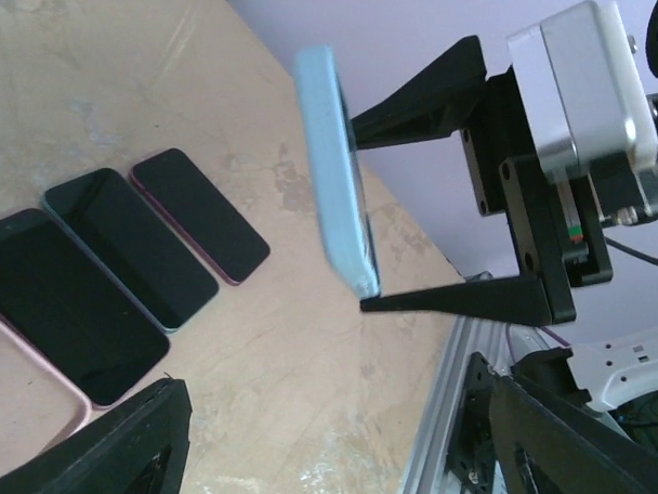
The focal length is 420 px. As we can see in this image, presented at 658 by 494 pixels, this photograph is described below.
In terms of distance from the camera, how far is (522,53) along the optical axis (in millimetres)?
121

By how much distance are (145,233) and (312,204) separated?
0.782ft

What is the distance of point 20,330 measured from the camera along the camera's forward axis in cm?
26.6

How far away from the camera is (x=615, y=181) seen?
0.418 ft

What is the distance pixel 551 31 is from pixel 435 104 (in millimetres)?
77

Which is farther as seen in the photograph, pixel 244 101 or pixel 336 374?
pixel 244 101

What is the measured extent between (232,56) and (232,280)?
0.375 meters

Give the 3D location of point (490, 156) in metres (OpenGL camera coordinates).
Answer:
(0.082, 0.046, -0.213)

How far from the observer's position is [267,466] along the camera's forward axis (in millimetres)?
335

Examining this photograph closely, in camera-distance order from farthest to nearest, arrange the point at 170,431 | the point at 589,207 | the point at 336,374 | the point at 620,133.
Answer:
1. the point at 336,374
2. the point at 589,207
3. the point at 620,133
4. the point at 170,431

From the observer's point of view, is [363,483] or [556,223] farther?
[363,483]

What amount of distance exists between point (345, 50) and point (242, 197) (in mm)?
384

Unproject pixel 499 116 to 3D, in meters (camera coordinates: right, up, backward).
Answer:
(0.077, 0.059, -0.190)

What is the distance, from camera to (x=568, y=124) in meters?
0.116

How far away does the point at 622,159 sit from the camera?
0.117 meters

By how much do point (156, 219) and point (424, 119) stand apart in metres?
0.263

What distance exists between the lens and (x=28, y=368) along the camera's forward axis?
262 mm

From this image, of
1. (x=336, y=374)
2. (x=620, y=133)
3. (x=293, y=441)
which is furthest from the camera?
(x=336, y=374)

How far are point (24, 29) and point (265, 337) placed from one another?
0.367 m

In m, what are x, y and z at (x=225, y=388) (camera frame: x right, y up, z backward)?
(-0.085, -0.116, -0.345)

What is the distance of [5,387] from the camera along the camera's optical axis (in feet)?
0.822

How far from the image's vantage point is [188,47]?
553 mm

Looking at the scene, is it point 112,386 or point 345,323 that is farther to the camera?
point 345,323
